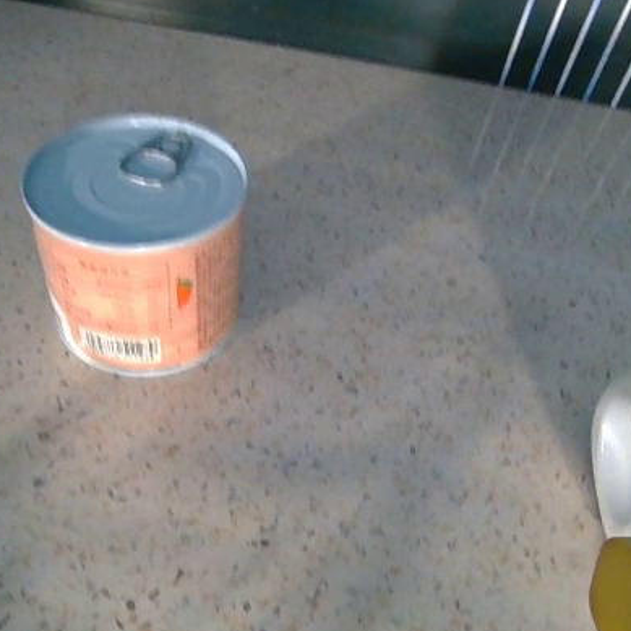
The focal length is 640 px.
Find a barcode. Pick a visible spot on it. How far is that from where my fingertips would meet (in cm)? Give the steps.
Where the fingertips would meet: at (276, 573), depth ≈ 9.3 cm
Barcode: at (132, 351), depth ≈ 22.5 cm
Ahead = object depth - fingertip depth = 22.5 - 9.3 = 13.2 cm
Right of the fingertips ≈ -4.9 cm
Down from the fingertips ≈ -3.0 cm
Total distance = sqrt(ahead^2 + right^2 + down^2) = sqrt(13.2^2 + (-4.9)^2 + (-3.0)^2) = 14.4 cm
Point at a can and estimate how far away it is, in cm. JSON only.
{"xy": [132, 197], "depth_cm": 20.9}
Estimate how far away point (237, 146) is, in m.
0.343
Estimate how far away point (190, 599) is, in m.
0.183
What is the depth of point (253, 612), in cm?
18.2
